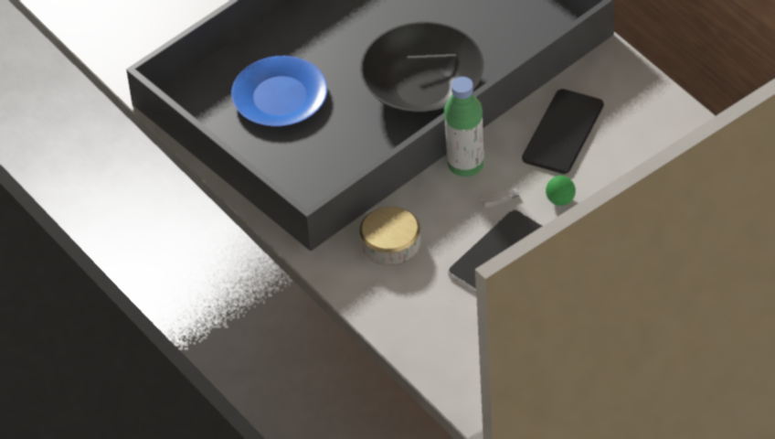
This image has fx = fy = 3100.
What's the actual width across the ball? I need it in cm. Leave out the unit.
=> 4
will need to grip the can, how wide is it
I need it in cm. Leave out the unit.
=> 8
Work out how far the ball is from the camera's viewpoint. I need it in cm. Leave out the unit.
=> 435
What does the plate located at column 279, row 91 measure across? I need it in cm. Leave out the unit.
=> 14
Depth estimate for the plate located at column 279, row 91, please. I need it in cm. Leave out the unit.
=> 455
